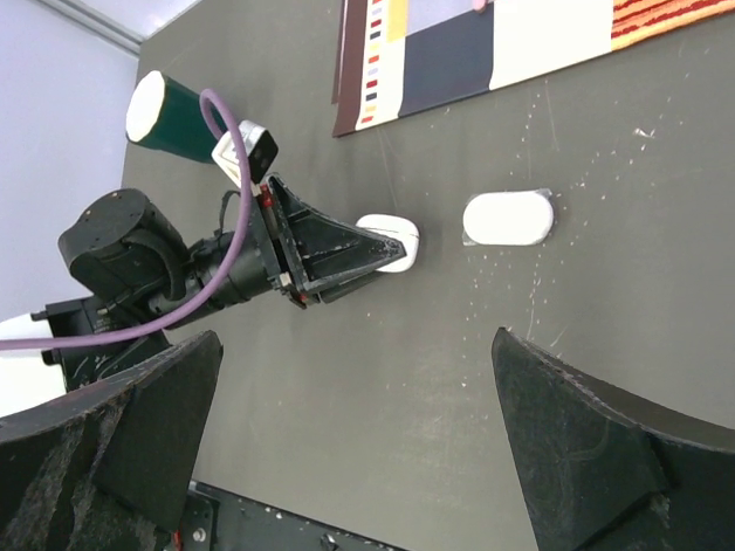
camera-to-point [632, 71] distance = 32.2 centimeters.
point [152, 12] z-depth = 78.9 centimeters.
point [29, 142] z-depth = 72.7 centimeters.
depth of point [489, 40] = 39.4 centimeters.
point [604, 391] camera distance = 9.5 centimeters.
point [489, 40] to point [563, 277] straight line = 21.8 centimeters.
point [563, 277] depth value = 32.8 centimeters.
